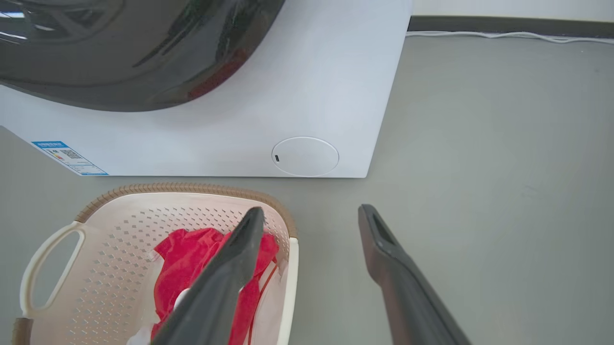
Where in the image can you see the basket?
(191, 188)

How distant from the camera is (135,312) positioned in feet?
1.002

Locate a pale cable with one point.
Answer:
(497, 35)
